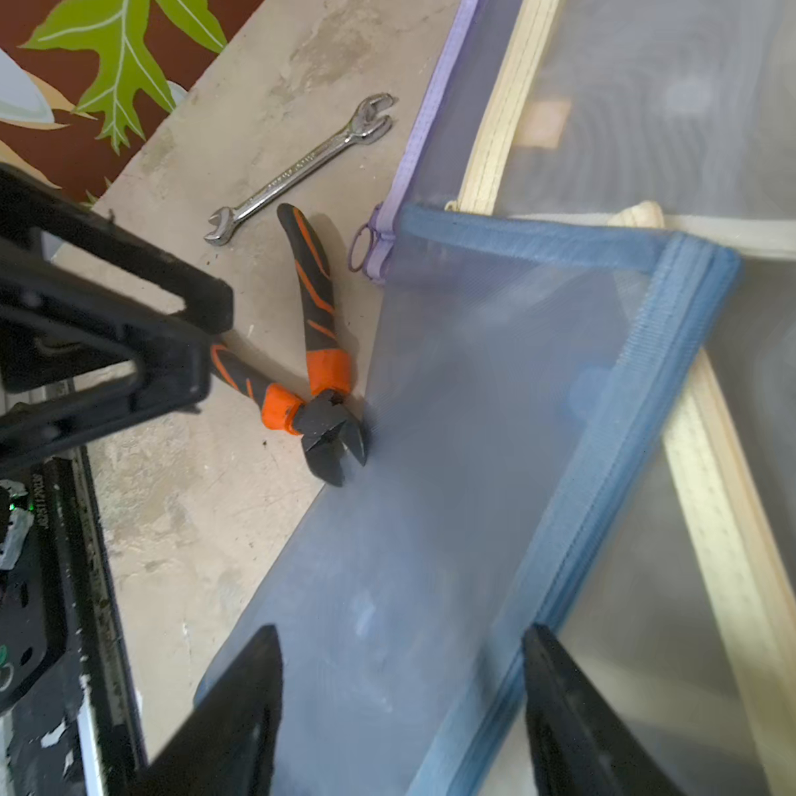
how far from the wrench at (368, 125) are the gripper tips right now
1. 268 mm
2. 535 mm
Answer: 1
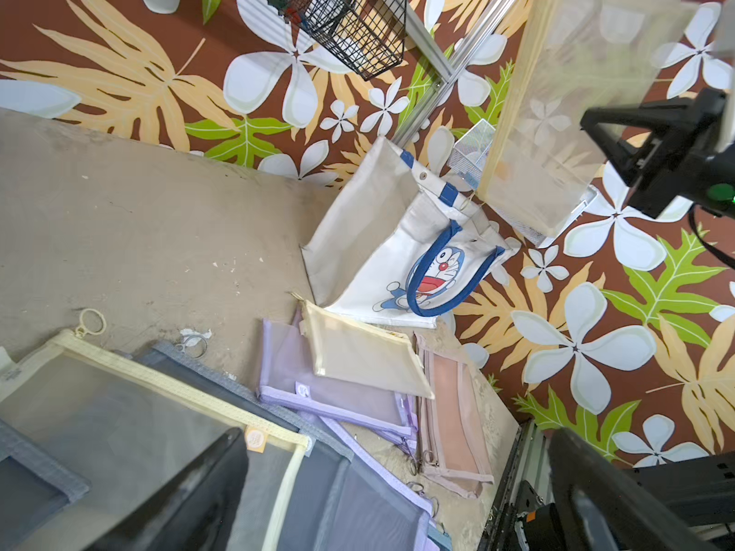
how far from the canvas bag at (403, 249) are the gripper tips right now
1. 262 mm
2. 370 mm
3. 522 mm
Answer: 2
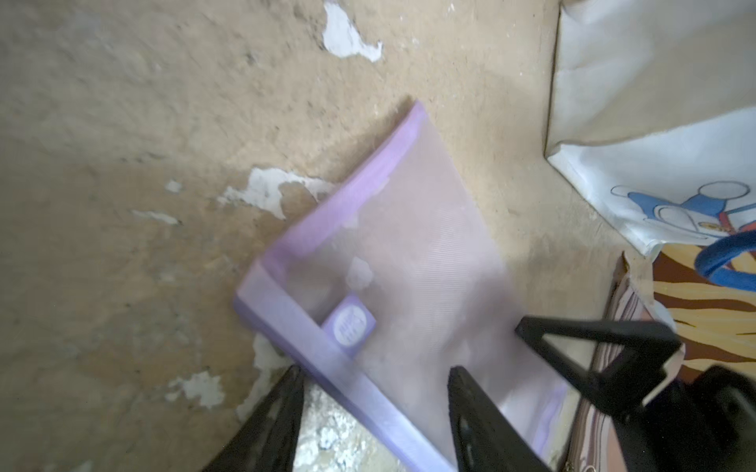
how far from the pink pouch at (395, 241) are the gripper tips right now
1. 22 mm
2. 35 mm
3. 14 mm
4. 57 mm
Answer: 4
